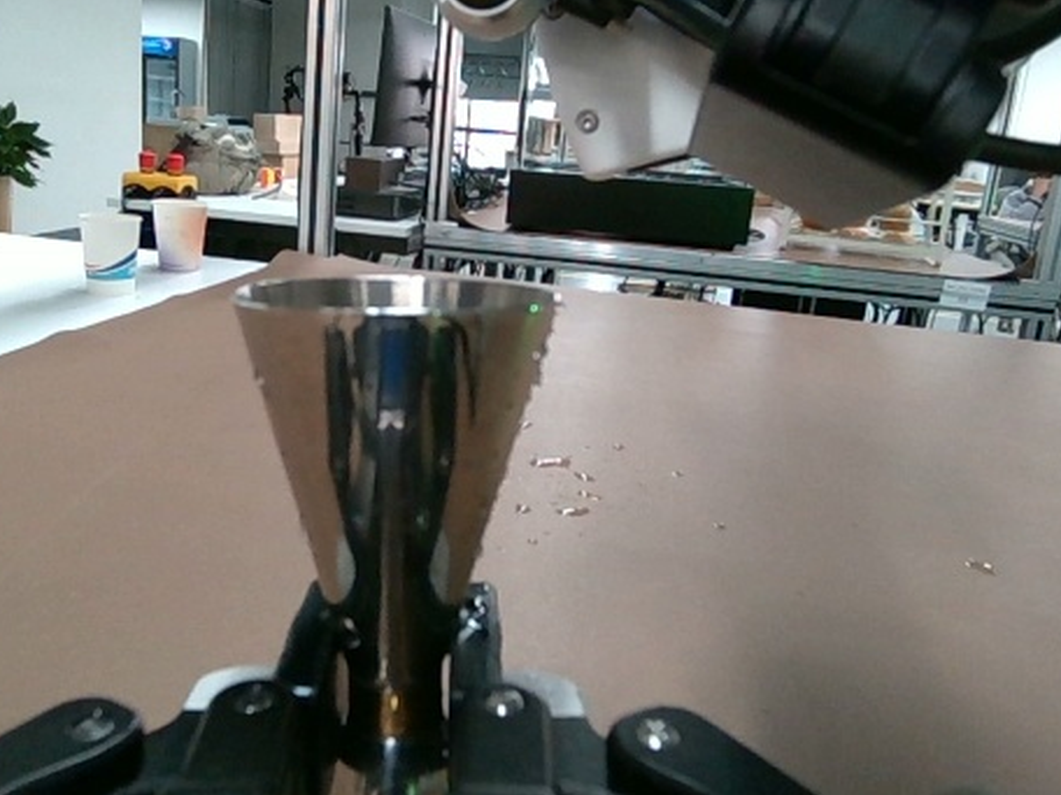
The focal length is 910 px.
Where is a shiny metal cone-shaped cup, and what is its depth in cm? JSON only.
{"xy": [394, 380], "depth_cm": 10.3}
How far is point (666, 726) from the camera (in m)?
0.110
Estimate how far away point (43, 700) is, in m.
0.307
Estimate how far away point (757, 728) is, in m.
0.324
